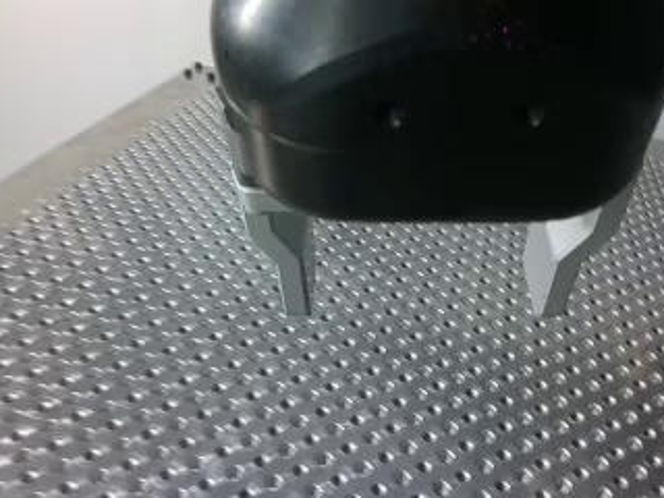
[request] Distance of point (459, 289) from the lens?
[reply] 449 millimeters
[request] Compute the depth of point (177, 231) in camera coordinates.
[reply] 494 millimeters
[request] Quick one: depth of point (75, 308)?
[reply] 410 millimeters
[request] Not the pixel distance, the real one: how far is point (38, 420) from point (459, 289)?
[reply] 275 millimeters
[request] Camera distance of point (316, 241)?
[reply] 494 millimeters
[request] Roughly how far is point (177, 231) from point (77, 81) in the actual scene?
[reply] 957 millimeters
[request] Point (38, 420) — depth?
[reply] 333 millimeters
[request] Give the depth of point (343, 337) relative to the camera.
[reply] 398 millimeters
